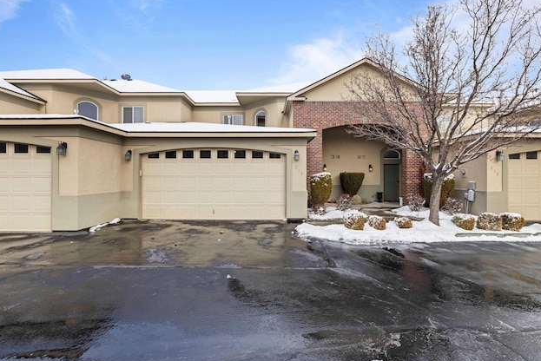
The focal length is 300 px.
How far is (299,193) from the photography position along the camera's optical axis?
38.0 ft

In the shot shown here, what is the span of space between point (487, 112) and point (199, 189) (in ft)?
35.1

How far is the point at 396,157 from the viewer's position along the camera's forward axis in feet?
57.2

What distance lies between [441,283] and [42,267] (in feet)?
24.6

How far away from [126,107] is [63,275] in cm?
1391

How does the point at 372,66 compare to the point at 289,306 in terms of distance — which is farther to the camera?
the point at 372,66

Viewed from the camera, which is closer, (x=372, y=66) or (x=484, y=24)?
(x=484, y=24)

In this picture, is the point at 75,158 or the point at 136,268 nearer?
the point at 136,268

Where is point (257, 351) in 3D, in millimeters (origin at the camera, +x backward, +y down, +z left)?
(-3181, 1814, 139)

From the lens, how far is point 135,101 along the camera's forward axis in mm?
17283

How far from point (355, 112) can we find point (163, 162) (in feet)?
28.4

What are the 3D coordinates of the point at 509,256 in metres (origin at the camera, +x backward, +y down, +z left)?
(-6.87, 1.74, -5.48)

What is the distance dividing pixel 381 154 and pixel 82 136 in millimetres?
14689

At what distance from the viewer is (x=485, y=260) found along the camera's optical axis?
653cm

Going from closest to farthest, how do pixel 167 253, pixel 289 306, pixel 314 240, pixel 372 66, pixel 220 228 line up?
pixel 289 306
pixel 167 253
pixel 314 240
pixel 220 228
pixel 372 66

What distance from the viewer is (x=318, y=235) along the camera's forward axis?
8800 millimetres

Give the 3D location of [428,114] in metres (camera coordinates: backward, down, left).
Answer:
(-9.41, -2.06, -4.96)

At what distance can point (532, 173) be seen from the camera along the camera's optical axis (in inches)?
449

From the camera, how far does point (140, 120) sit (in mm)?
17265

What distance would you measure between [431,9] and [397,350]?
9.64 meters

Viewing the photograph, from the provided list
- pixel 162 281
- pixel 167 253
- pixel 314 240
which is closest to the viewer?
pixel 162 281

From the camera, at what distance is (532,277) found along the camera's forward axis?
216 inches

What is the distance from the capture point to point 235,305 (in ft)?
14.2
